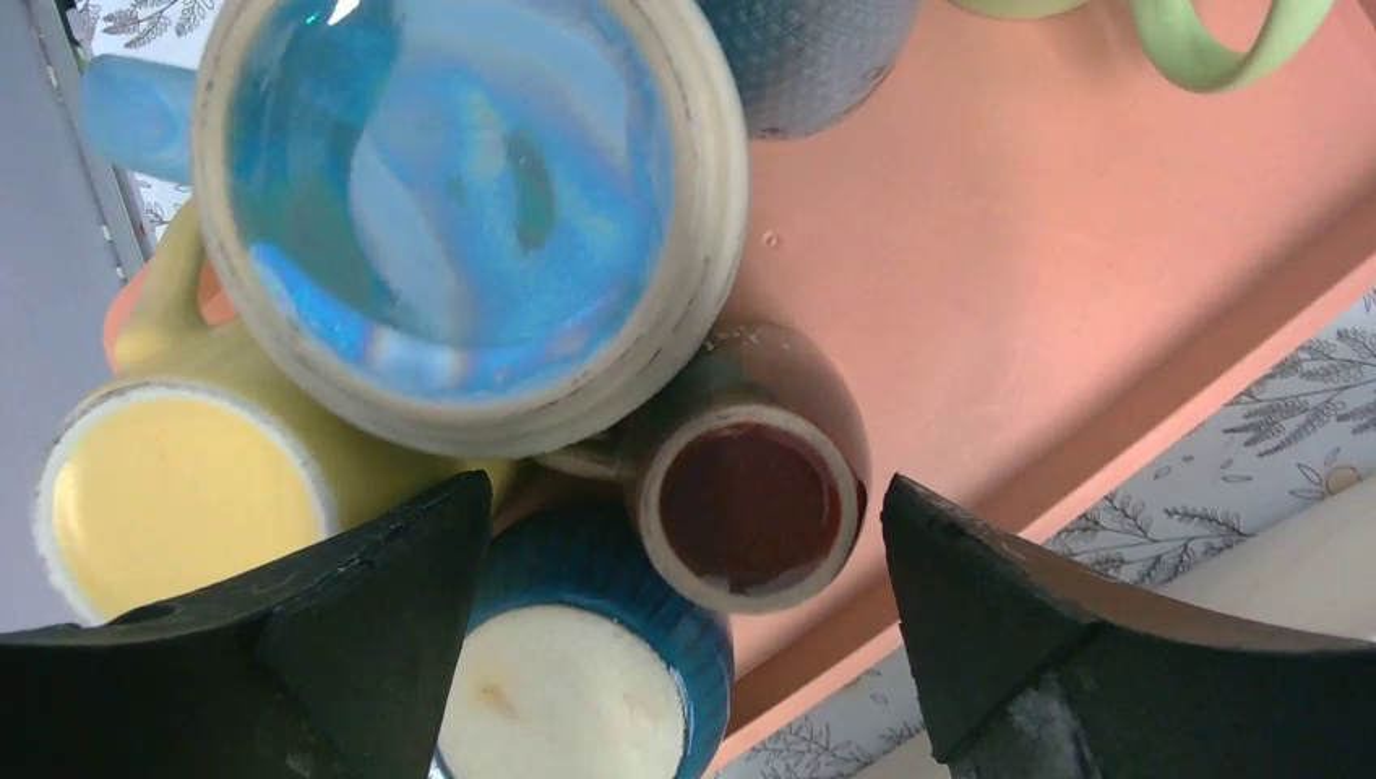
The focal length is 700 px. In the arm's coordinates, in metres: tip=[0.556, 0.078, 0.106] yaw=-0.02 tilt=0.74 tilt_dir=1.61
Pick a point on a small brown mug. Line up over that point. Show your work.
Small brown mug: pixel (748, 508)
Spot straight below the gripper: (681, 484)
Error right in the picture ≈ 0.015 m
Error up in the picture ≈ -0.001 m
Picture right, in the arm's axes = (cos(yaw), sin(yaw)) = (cos(-0.02), sin(-0.02)) = (1.000, -0.020)
Picture up, in the arm's axes = (-sin(yaw), cos(yaw)) = (0.020, 1.000)
Move = error right × picture right + error up × picture up = 0.015 × (1.000, -0.020) + (-0.001) × (0.020, 1.000) = (0.015, -0.001) m
Target = tip + move = (0.556, 0.078) + (0.015, -0.001) = (0.571, 0.077) m
Length of the move = √(0.015² + (-0.001)²) = 0.015 m
Already lined up (within 0.02 m)? 0.015 < 0.02, so yes
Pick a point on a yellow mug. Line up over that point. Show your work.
Yellow mug: pixel (179, 505)
Spot straight below the gripper: (681, 484)
Error right in the picture ≈ -0.086 m
Error up in the picture ≈ 0.003 m
Picture right, in the arm's axes = (cos(yaw), sin(yaw)) = (cos(-0.02), sin(-0.02)) = (1.000, -0.020)
Picture up, in the arm's axes = (-sin(yaw), cos(yaw)) = (0.020, 1.000)
Move = error right × picture right + error up × picture up = -0.086 × (1.000, -0.020) + 0.003 × (0.020, 1.000) = (-0.086, 0.005) m
Target = tip + move = (0.556, 0.078) + (-0.086, 0.005) = (0.470, 0.083) m
Length of the move = √((-0.086)² + 0.005²) = 0.086 m
Already lined up (within 0.02 m)? 0.086 ≥ 0.02, so no
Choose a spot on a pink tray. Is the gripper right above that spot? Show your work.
Pink tray: pixel (1039, 292)
Spot straight below the gripper: (681, 484)
Error right in the picture ≈ 0.102 m
Error up in the picture ≈ 0.042 m
Picture right, in the arm's axes = (cos(yaw), sin(yaw)) = (cos(-0.02), sin(-0.02)) = (1.000, -0.020)
Picture up, in the arm's axes = (-sin(yaw), cos(yaw)) = (0.020, 1.000)
Move = error right × picture right + error up × picture up = 0.102 × (1.000, -0.020) + 0.042 × (0.020, 1.000) = (0.103, 0.040) m
Target = tip + move = (0.556, 0.078) + (0.103, 0.040) = (0.659, 0.118) m
Length of the move = √(0.103² + 0.040²) = 0.110 m
Lined up (within 0.02 m)? 0.110 ≥ 0.02, so no
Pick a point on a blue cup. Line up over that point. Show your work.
Blue cup: pixel (570, 700)
Spot straight below the gripper: (681, 484)
Error right in the picture ≈ -0.027 m
Error up in the picture ≈ -0.056 m
Picture right, in the arm's axes = (cos(yaw), sin(yaw)) = (cos(-0.02), sin(-0.02)) = (1.000, -0.020)
Picture up, in the arm's axes = (-sin(yaw), cos(yaw)) = (0.020, 1.000)
Move = error right × picture right + error up × picture up = -0.027 × (1.000, -0.020) + (-0.056) × (0.020, 1.000) = (-0.028, -0.055) m
Target = tip + move = (0.556, 0.078) + (-0.028, -0.055) = (0.528, 0.023) m
Length of the move = √((-0.028)² + (-0.055)²) = 0.062 m
Already lined up (within 0.02 m)? 0.062 ≥ 0.02, so no
